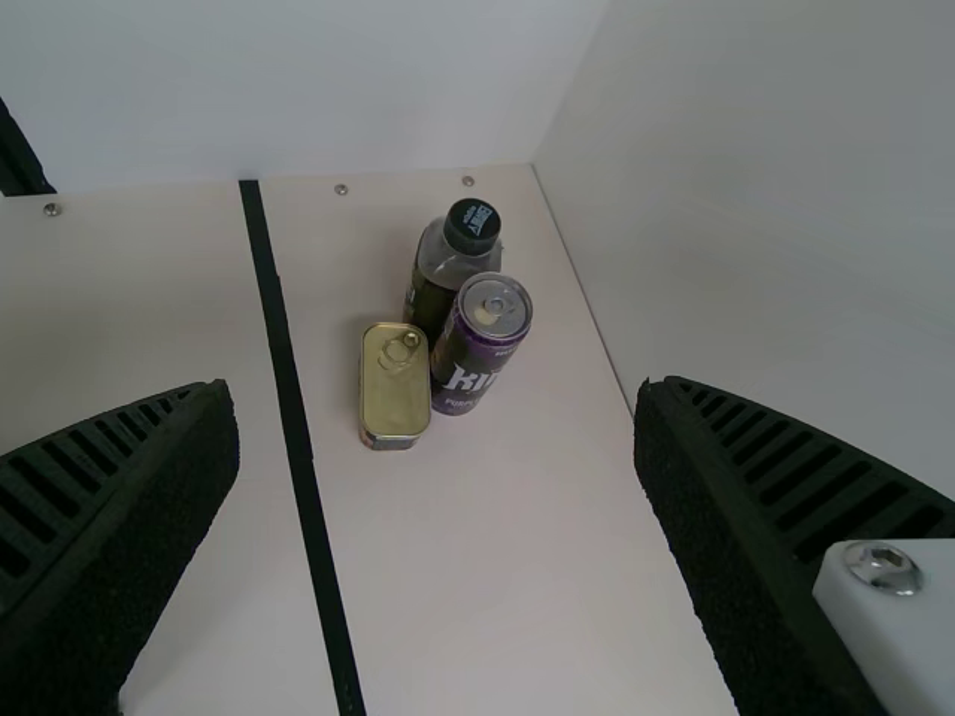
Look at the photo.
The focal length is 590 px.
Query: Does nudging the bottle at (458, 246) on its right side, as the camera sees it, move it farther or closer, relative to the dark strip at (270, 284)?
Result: closer
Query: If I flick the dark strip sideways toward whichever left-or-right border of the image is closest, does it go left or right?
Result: left
